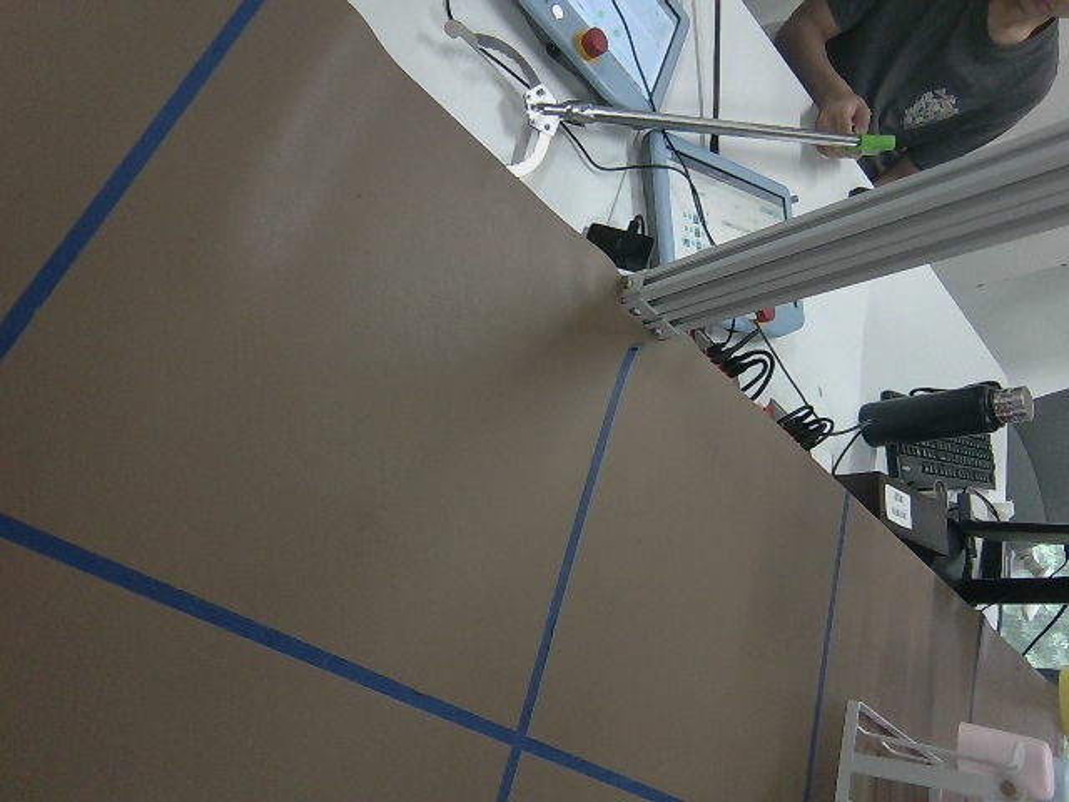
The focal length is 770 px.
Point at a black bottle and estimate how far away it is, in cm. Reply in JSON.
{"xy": [977, 408], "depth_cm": 108.5}
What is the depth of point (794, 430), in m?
0.985
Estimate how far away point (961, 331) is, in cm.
157.2
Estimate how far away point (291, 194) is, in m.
0.499
